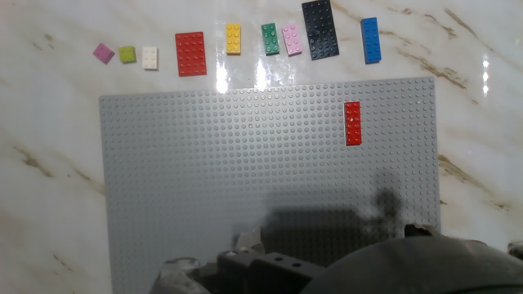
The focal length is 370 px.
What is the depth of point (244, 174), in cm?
42.4
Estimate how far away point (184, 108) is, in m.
0.414
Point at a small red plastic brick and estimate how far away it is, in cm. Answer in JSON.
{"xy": [353, 122], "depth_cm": 41.5}
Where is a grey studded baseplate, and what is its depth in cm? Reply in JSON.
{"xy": [244, 164], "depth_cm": 42.2}
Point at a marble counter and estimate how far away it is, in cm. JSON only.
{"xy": [50, 164], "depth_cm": 41.7}
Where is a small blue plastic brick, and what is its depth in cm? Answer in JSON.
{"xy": [370, 41], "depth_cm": 40.4}
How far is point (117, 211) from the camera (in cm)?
42.5
